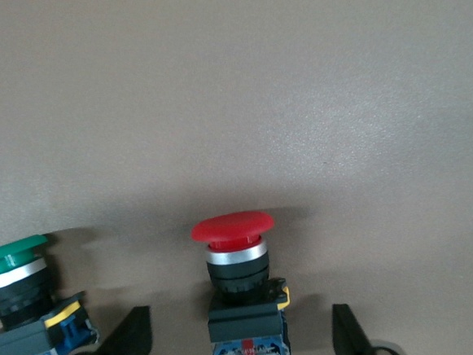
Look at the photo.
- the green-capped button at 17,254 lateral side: Left.
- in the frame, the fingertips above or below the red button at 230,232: Below.
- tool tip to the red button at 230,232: 1.9 inches.
